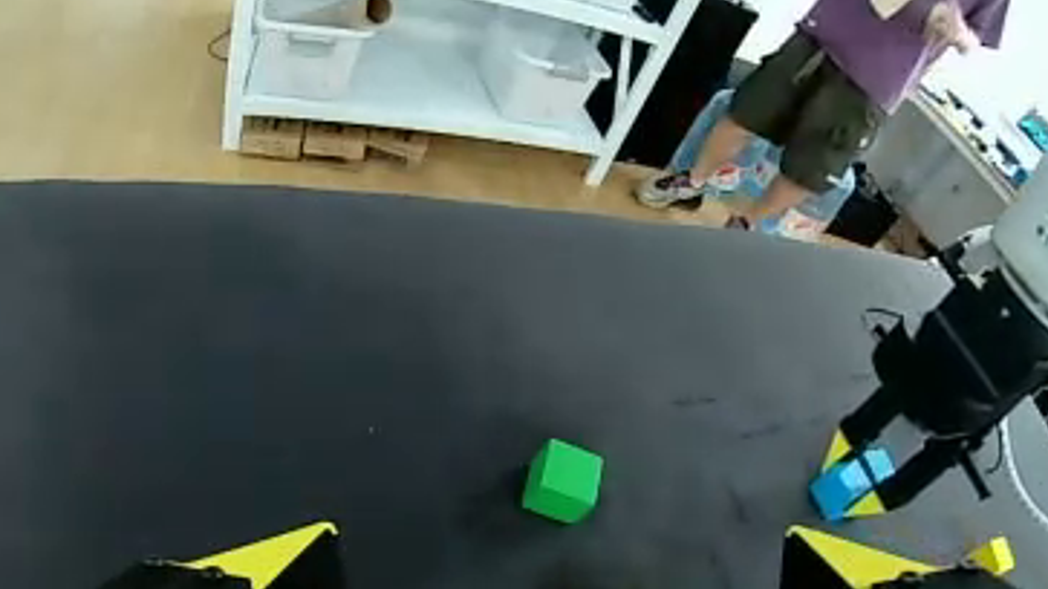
the green cube width estimate: 3.9 centimetres.
